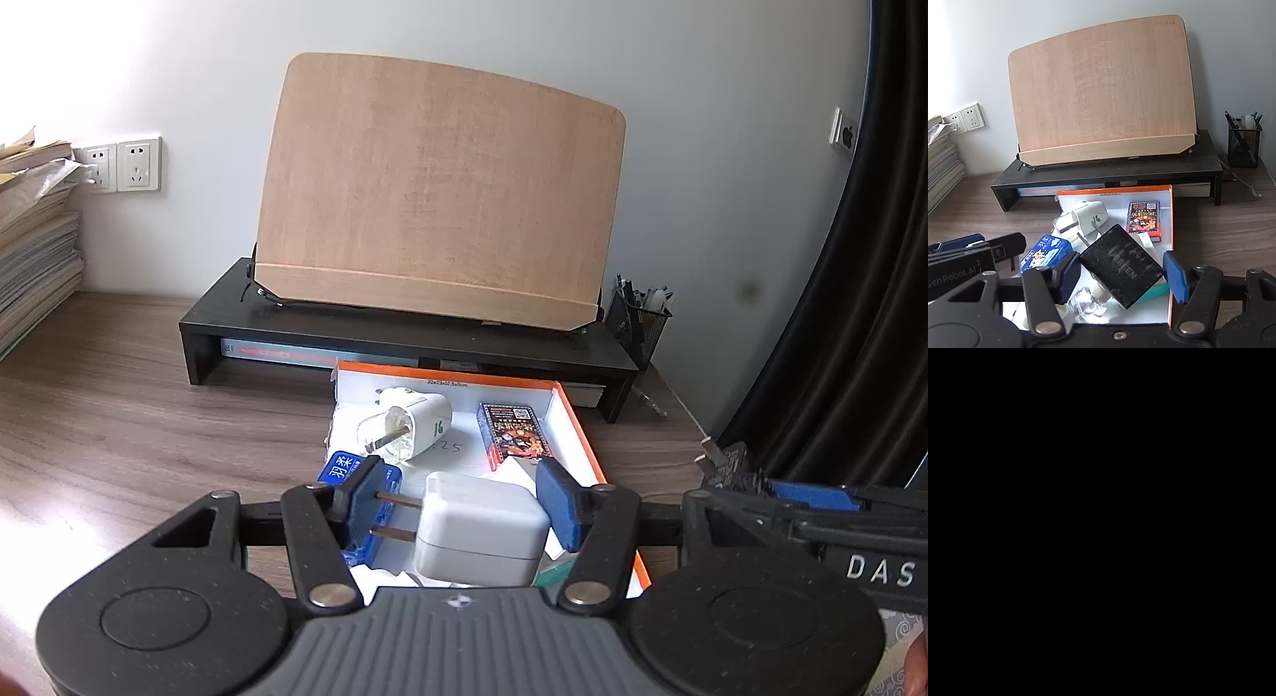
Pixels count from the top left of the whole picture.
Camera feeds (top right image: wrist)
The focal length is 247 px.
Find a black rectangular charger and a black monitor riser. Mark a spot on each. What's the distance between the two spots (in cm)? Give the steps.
Black rectangular charger: pixel (1122, 265), depth ≈ 13.1 cm
Black monitor riser: pixel (1112, 173), depth ≈ 44.8 cm
Offset in the image plane ≈ 8.3 cm
Depth offset = 44.8 - 13.1 = 31.7 cm
Distance = sqrt(offset in the image plane^2 + depth offset^2) = sqrt(8.3^2 + 31.7^2) = 32.8 cm
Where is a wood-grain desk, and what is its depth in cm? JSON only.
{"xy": [1234, 230], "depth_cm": 37.5}
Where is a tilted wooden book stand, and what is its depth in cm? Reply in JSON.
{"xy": [1102, 92], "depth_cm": 44.5}
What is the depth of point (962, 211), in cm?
59.1
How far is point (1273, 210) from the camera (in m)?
0.392
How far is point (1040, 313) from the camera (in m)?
0.064
